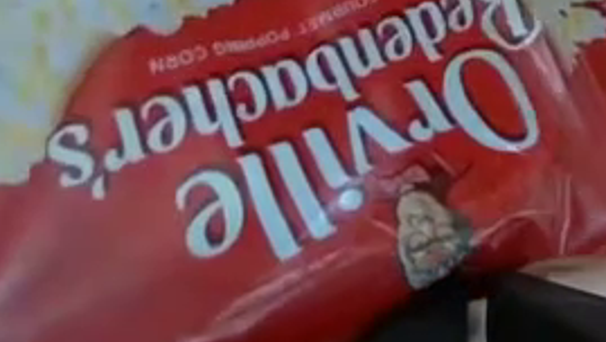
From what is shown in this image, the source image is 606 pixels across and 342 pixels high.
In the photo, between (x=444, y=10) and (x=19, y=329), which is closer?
(x=19, y=329)

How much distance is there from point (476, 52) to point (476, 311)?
0.117ft

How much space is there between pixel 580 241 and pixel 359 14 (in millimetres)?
41

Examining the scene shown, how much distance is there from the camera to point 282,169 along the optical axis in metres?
0.083

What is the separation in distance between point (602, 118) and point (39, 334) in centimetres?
7.4

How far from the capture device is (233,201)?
0.079 m

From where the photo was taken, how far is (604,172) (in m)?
0.094

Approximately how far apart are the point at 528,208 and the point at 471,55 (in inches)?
0.85

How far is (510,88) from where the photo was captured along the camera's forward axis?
94 millimetres

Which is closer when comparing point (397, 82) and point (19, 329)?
point (19, 329)

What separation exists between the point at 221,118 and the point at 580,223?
0.155ft

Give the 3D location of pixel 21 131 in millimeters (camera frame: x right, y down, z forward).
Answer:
(-27, -4, 75)

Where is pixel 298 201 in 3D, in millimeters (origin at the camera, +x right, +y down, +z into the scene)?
(0, 3, 81)

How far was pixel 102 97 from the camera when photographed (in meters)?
0.079

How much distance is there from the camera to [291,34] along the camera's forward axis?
8.9cm

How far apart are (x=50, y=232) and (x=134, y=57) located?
0.021 metres

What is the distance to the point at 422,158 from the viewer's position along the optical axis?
87 millimetres

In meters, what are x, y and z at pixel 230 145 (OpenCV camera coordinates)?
(-0.008, -0.003, 0.082)

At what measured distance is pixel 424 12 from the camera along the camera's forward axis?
0.313 ft

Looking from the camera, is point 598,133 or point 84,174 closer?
point 84,174

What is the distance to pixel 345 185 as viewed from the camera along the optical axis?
0.084m
